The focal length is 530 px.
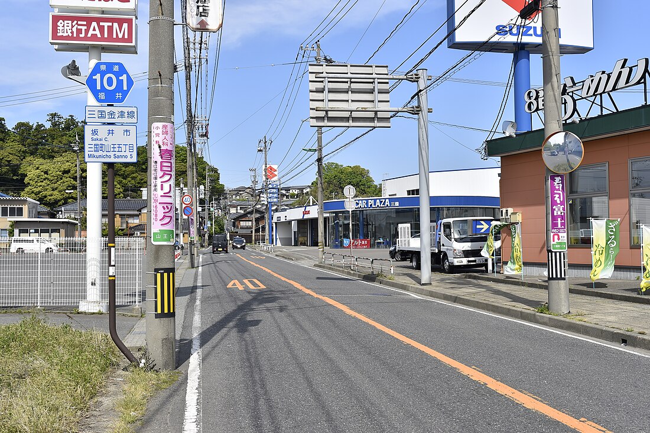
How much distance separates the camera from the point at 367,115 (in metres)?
16.1

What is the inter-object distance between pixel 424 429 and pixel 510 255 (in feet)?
46.1

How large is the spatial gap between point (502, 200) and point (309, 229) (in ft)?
156

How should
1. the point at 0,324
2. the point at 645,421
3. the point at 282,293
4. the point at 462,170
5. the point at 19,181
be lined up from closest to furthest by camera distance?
the point at 645,421, the point at 0,324, the point at 282,293, the point at 462,170, the point at 19,181

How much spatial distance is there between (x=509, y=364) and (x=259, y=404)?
315cm

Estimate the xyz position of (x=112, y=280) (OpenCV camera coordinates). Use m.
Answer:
(-2.50, 0.75, 6.28)

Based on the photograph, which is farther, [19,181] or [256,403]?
[19,181]

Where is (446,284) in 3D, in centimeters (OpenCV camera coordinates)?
(364, 204, 1598)

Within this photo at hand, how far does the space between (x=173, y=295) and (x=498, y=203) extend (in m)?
49.3

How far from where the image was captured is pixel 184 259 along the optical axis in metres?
35.1

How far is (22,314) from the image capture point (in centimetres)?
1030

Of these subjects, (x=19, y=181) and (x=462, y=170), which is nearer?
(x=462, y=170)

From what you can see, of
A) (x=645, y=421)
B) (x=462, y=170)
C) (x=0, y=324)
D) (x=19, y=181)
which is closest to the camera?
(x=645, y=421)

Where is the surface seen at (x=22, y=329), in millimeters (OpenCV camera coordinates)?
(-4167, 1552, 7359)

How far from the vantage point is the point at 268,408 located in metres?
4.93

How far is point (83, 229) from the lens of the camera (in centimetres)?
5403

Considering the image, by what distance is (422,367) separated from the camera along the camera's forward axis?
20.6 ft

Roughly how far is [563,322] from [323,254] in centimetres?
1933

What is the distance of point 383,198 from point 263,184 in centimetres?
1657

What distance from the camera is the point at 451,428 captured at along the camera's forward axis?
169 inches

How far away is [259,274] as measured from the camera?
21469mm

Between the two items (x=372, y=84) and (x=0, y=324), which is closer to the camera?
(x=0, y=324)

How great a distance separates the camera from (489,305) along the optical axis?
1117 centimetres
